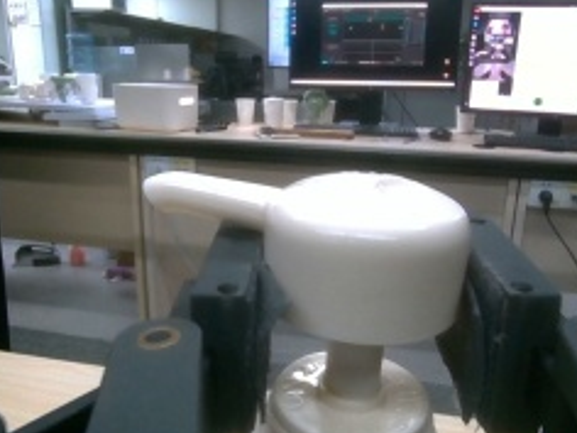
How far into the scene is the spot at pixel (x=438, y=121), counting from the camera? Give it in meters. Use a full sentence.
The spot at pixel (x=438, y=121) appears at a camera distance of 2.024 m.

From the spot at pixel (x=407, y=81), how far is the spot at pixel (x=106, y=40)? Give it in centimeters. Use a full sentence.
The actual distance between the spot at pixel (x=407, y=81) and the spot at pixel (x=106, y=40) is close to 371.0 cm.

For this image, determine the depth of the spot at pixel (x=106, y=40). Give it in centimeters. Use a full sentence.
Relative to the camera, the spot at pixel (x=106, y=40) sits at a depth of 475.2 cm.

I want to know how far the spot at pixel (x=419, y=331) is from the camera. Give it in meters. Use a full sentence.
Measured from the camera, the spot at pixel (x=419, y=331) is 0.083 m away.

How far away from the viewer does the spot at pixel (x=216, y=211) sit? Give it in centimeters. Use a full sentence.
Looking through the camera, the spot at pixel (x=216, y=211) is about 10.1 cm away.

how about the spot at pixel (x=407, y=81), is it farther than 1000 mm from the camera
yep

